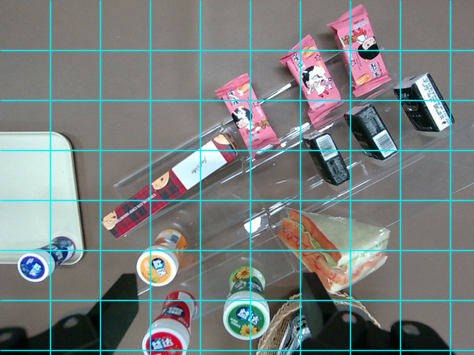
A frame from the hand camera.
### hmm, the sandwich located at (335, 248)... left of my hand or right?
right

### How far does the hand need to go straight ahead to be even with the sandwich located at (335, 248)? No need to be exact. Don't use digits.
one hundred thirty-five millimetres

